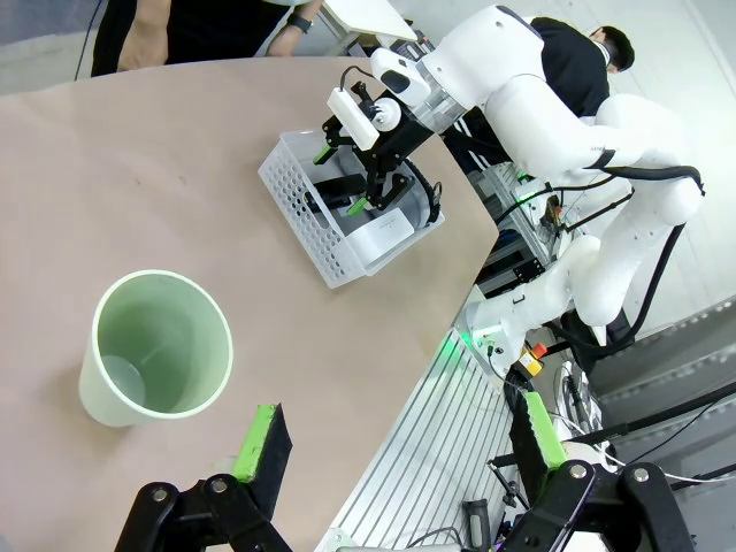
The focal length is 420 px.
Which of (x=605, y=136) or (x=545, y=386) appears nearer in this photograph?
(x=605, y=136)

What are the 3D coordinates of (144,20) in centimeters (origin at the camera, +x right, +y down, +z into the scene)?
(-36.7, -42.9, 51.6)

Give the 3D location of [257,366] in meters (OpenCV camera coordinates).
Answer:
(-0.120, 0.090, 0.432)

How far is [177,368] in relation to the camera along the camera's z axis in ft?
0.98

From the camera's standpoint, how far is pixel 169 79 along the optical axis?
485mm

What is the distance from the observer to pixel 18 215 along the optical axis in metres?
0.29

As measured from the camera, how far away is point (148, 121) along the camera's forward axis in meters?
0.44

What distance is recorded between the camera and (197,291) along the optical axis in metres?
0.25

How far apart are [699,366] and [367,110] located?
3366 millimetres

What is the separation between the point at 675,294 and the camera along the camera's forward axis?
106.65 inches

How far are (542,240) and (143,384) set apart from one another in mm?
1852

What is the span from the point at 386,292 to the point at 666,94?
2816mm

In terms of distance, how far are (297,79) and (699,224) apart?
10.101ft

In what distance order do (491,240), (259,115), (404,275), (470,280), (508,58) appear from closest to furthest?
1. (508,58)
2. (259,115)
3. (404,275)
4. (470,280)
5. (491,240)

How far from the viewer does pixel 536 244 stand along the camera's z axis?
1810 millimetres

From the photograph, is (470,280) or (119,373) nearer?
(119,373)

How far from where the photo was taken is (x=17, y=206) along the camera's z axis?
291 mm

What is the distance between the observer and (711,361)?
7.795ft

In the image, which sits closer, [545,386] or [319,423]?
[319,423]

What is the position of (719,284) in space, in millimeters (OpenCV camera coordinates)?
(2767, 18, 2458)

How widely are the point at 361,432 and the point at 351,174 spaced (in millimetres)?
407

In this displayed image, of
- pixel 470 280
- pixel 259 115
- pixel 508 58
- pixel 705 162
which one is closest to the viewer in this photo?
pixel 508 58

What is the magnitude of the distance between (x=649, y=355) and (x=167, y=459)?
3.66m
